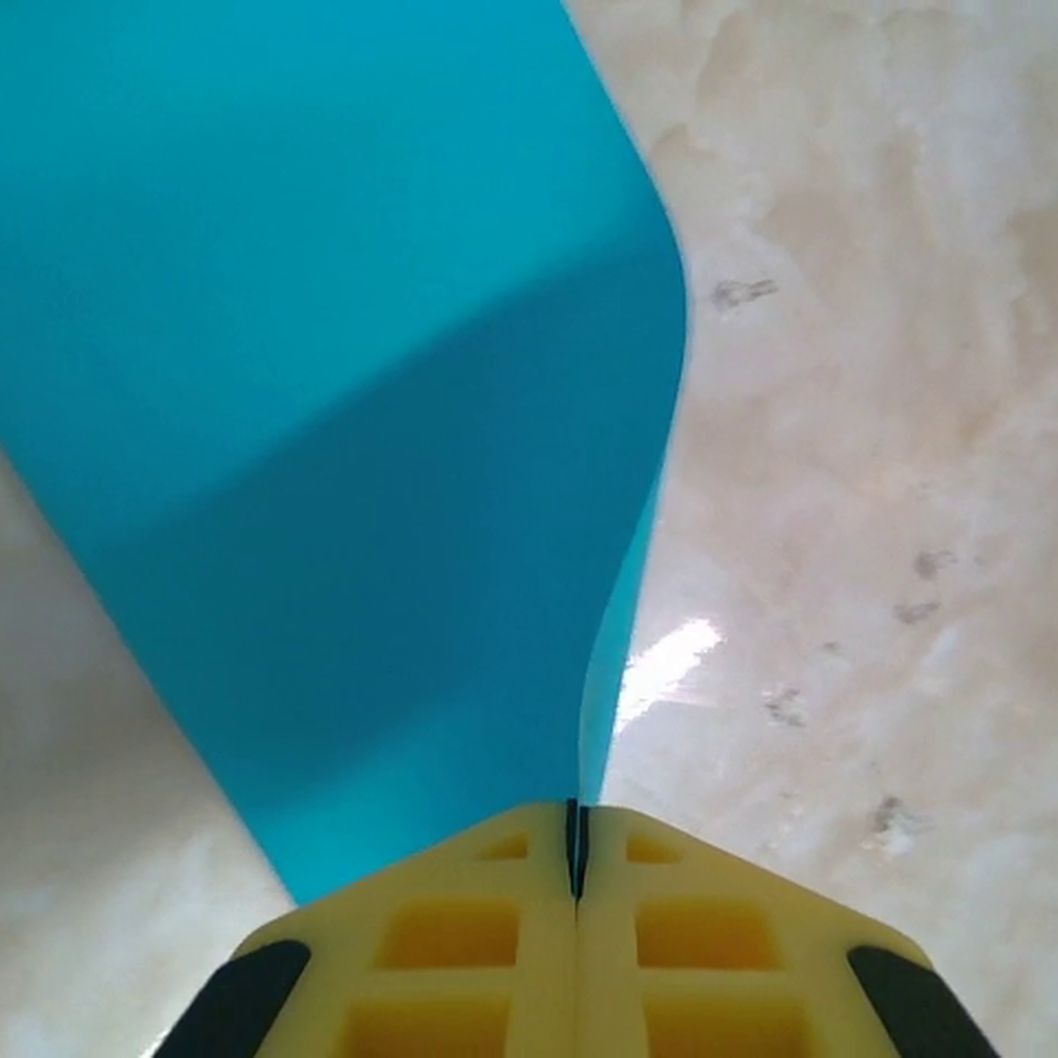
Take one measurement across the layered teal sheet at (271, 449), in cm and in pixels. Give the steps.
True size ≈ 9.9 cm
Endpoints: (3, 449), (662, 449)
Apparent size = 662 - 3 = 659 px
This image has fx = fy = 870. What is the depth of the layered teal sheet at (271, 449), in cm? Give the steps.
Depth = focal length * true size / apparent size = 870 * 9.9 / 659 = 13.1 cm
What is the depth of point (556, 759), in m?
0.146
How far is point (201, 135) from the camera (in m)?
0.119
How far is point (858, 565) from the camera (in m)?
0.174
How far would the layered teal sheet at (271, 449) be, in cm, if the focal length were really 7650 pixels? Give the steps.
Depth = focal length * true size / apparent size = 7650 * 9.9 / 659 = 114.9 cm
